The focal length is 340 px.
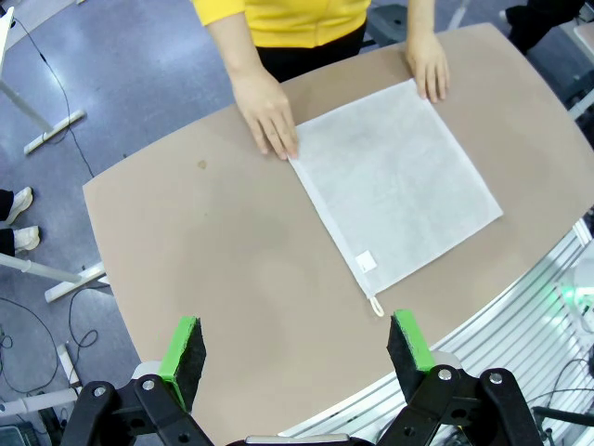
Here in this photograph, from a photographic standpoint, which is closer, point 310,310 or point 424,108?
point 310,310

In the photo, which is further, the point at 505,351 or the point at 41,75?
the point at 41,75

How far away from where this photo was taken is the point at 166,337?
21.13 inches

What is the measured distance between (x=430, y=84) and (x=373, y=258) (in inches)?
16.09

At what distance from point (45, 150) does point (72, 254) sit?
2.444ft

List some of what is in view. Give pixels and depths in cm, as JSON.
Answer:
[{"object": "towel", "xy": [395, 176], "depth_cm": 62.0}]

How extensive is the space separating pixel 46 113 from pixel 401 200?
2.268m

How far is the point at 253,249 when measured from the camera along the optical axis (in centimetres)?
58.1

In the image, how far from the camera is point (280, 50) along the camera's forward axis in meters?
0.788

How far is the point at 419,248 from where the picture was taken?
582 millimetres

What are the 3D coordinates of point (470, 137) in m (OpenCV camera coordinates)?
(0.380, -0.201, 0.649)

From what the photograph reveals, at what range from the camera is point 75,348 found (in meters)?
1.322

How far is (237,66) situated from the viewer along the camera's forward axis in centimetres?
53.5

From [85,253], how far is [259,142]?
134.3 cm

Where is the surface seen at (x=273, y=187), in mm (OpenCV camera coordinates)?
(-41, -77, 612)

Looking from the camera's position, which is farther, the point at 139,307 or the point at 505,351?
the point at 505,351

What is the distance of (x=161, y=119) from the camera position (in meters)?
1.667

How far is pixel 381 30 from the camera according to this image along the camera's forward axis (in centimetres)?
131.9
